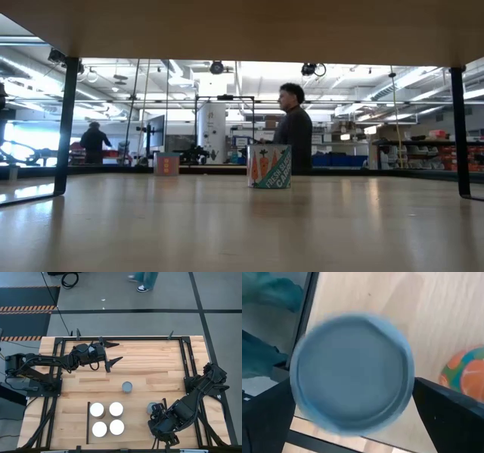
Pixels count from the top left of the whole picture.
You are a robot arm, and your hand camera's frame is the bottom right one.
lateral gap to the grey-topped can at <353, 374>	Left 3 mm
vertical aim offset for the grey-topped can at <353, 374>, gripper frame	Up 7 mm
